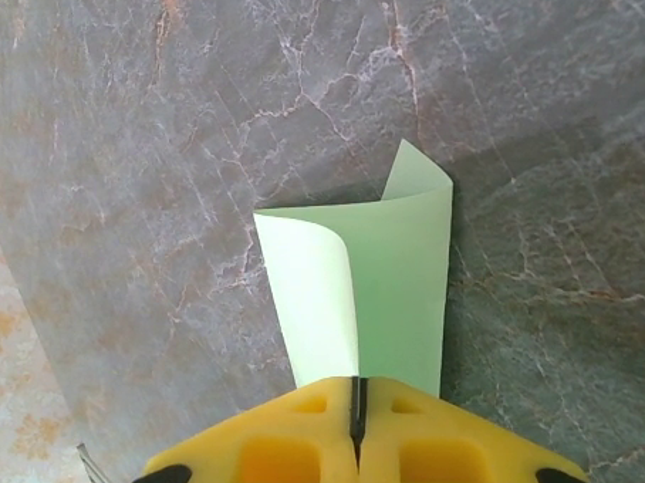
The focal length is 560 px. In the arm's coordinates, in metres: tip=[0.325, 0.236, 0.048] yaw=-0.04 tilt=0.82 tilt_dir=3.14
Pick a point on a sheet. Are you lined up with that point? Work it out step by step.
Sheet: pixel (394, 287)
Spot straight below the gripper: (477, 321)
Error right in the picture ≈ -0.015 m
Error up in the picture ≈ 0.005 m
Picture right, in the arm's axes = (cos(yaw), sin(yaw)) = (cos(-0.04), sin(-0.04)) = (0.999, -0.040)
Picture up, in the arm's axes = (-sin(yaw), cos(yaw)) = (0.040, 0.999)
Move = error right × picture right + error up × picture up = -0.015 × (0.999, -0.040) + 0.005 × (0.040, 0.999) = (-0.015, 0.006) m
New position = tip + move = (0.325, 0.236) + (-0.015, 0.006) = (0.310, 0.242) m
Length of the move = √((-0.015)² + 0.006²) = 0.016 m
Lined up (within 0.02 m)? 0.016 < 0.02, so yes
